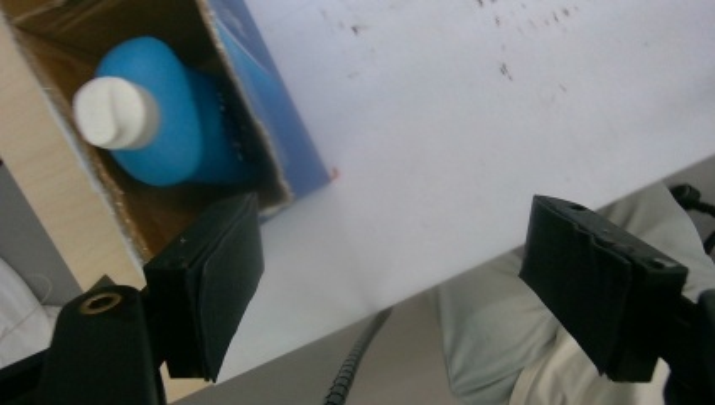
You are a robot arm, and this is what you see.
Please estimate how far the blue bottle at (162, 118) lies from pixel (410, 321). Answer in cm. Answer in JSON.
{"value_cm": 99.9}
Please estimate how far pixel (462, 253) lies from pixel (673, 245). Answer in cm. Answer in JSON.
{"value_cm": 32.4}
Please estimate how far pixel (442, 388) lies from pixel (125, 75). Answer in cm. Answer in JSON.
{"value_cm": 116.5}
Please estimate how far pixel (29, 237) lies from pixel (16, 167). Answer in cm. Answer in JSON.
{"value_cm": 93.9}
In this picture, how far from the camera is the blue bottle at (162, 118), in cm? Answer in JSON.
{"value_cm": 17.9}
Pixel (16, 167) or pixel (125, 75): which one is nearer the camera? Answer in JSON.
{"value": "pixel (125, 75)"}
